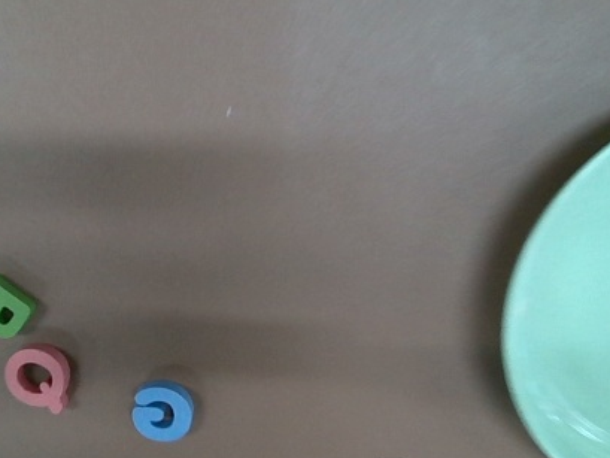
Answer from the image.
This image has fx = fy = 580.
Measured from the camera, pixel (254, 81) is 262mm away.
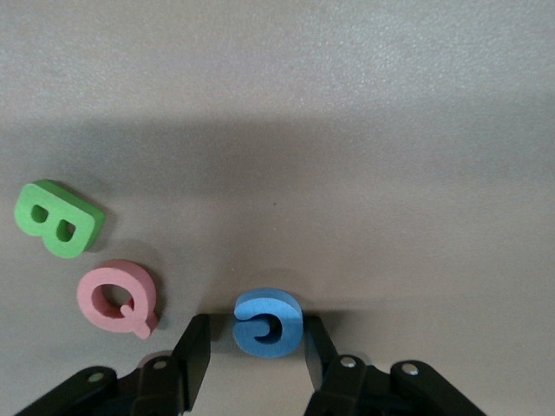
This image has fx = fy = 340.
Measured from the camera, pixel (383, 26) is 116mm away.
